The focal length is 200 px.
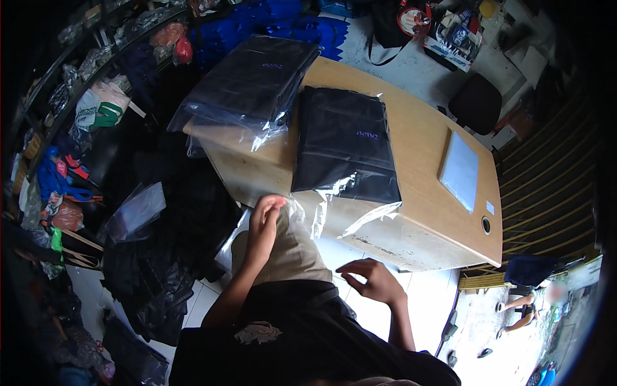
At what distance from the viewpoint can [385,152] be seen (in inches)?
18.68

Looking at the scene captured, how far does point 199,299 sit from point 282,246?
0.862m

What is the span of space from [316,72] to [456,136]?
2.015 ft

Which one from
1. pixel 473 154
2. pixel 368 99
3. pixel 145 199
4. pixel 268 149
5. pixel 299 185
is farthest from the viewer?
pixel 145 199

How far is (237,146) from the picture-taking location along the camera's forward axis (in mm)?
469

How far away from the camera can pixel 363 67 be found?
1.330 metres

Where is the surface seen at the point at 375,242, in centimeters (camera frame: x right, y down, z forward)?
(30.4, 17.5, 82.6)

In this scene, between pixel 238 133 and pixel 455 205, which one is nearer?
pixel 238 133

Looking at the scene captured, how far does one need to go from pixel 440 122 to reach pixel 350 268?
69.8 centimetres

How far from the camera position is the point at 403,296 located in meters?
0.345

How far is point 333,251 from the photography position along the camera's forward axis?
1.190m

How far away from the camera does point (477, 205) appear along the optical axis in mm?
505

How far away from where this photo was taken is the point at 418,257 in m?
0.765

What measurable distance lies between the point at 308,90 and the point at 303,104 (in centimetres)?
6.6

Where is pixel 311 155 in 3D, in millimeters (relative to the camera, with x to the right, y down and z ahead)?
(11, -105, 435)

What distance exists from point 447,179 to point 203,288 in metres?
1.333

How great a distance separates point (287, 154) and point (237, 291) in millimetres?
328

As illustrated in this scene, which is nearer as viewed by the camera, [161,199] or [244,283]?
[244,283]

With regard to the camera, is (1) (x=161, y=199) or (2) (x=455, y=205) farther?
(1) (x=161, y=199)

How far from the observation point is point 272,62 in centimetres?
46.3

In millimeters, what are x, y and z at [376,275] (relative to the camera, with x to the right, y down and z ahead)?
(133, 140, 344)

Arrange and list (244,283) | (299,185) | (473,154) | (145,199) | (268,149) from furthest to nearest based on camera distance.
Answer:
(145,199)
(473,154)
(268,149)
(299,185)
(244,283)

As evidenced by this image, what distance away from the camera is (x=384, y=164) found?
458 millimetres
